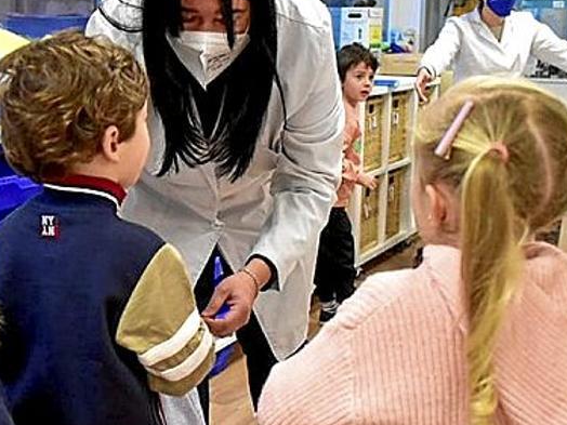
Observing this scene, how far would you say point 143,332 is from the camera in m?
1.15

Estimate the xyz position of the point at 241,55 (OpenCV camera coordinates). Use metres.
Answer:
(-0.07, -0.26, 1.64)

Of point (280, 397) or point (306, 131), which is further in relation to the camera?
point (306, 131)

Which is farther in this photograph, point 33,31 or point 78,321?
point 33,31

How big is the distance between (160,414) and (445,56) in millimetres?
2841

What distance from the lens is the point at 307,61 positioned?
1.70 meters

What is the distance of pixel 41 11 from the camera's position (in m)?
3.12

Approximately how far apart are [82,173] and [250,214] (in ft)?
2.09

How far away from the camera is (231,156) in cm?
170

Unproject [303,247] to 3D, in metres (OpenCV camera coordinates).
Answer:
(0.04, 0.06, 1.75)

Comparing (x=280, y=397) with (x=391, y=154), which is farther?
(x=391, y=154)

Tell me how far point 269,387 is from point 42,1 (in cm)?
230

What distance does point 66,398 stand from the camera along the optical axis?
1156mm

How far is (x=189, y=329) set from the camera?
1.20m

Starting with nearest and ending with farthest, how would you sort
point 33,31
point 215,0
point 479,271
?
1. point 479,271
2. point 215,0
3. point 33,31

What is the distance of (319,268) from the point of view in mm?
3631

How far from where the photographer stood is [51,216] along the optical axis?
1.17m

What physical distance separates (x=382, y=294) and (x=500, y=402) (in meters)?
0.17

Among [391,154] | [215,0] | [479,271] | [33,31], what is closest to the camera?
[479,271]

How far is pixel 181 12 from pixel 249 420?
5.20ft

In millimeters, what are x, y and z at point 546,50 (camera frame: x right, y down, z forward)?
(1077, -666, 4110)

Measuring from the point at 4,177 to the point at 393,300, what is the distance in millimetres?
1394

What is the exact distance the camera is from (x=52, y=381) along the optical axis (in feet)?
3.78
